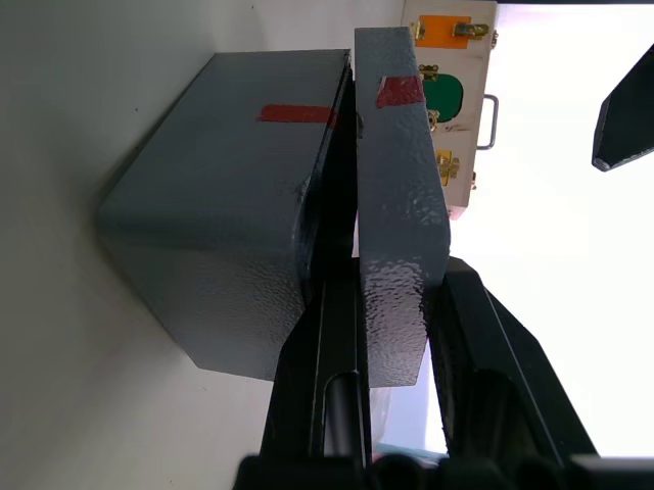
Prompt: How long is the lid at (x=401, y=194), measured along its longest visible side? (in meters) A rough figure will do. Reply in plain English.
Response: The true length of the lid at (x=401, y=194), not its pixel size, is 0.10m.

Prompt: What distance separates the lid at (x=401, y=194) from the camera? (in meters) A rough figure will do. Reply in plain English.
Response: The range from the camera to the lid at (x=401, y=194) is 0.07m.

